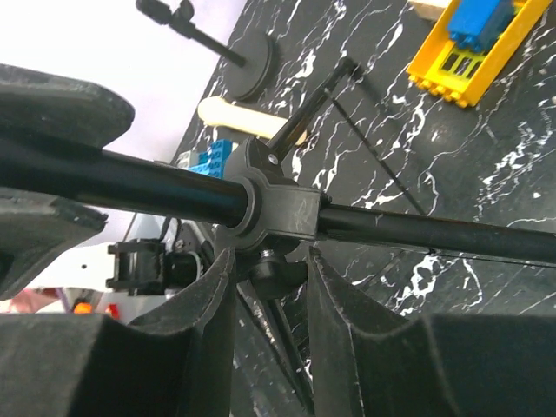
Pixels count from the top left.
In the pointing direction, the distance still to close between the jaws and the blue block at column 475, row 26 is 0.22 m.
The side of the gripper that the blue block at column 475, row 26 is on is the right.
